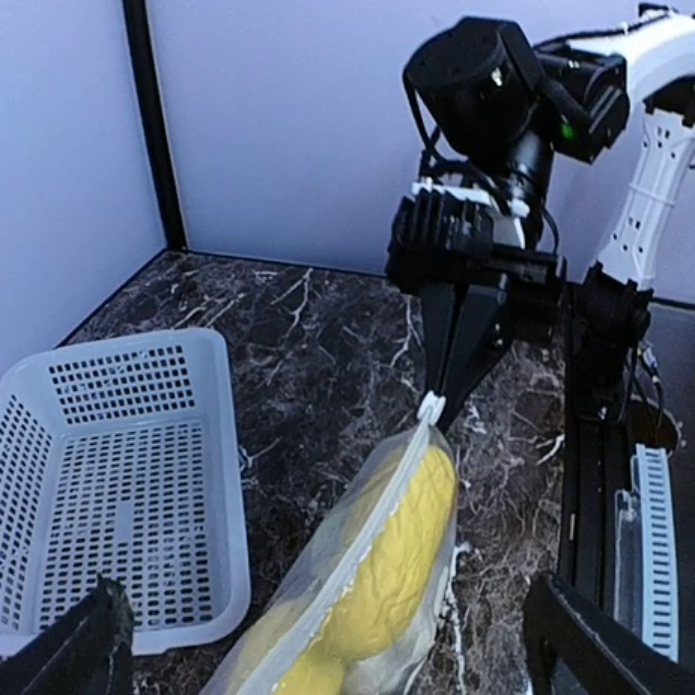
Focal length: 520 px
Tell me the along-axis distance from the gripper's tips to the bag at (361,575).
The along-axis distance from the fingertips to the bag at (361,575) works out to 0.076 meters.
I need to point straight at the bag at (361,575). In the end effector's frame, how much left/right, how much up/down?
In the gripper's frame, pointing the fingers straight at the bag at (361,575) calls for a shift of 0.015 meters right and 0.082 meters down.
